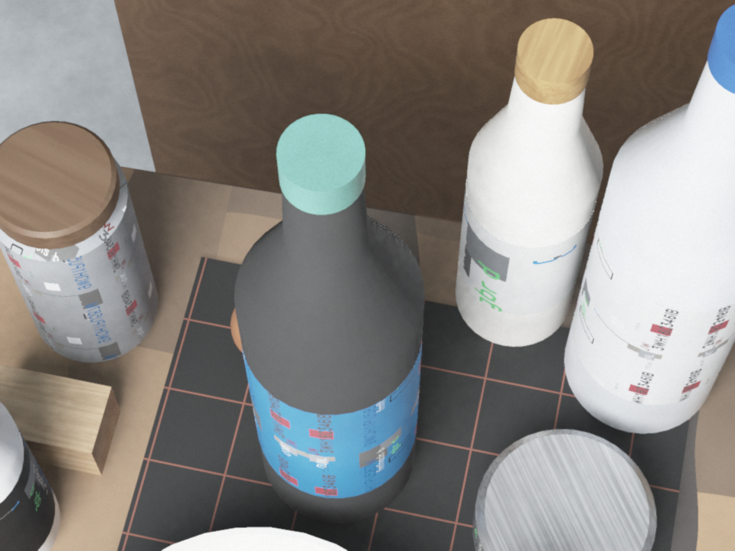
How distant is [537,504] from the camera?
799mm

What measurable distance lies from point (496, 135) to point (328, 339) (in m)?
0.14

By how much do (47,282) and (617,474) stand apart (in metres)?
0.28

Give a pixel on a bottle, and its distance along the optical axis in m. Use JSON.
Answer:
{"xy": [331, 334], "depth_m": 0.647}

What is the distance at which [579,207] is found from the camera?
0.75 meters

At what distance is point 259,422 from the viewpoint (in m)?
0.76

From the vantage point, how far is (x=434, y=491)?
839 millimetres

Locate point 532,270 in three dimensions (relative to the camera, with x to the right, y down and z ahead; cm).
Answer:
(7.6, -0.2, 79.0)

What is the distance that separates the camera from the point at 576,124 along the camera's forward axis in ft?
2.33

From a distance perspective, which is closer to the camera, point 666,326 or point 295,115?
point 666,326

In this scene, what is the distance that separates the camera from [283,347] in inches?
25.89

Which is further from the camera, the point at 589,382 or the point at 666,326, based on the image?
the point at 589,382

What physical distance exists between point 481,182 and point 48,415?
0.24 m

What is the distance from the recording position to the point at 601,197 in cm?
151.0

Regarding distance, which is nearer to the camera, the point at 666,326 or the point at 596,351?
the point at 666,326

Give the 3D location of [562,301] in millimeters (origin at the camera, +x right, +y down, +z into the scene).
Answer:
(96, 13, 842)

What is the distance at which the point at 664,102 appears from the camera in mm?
1353

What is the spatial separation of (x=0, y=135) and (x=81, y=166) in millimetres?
1137
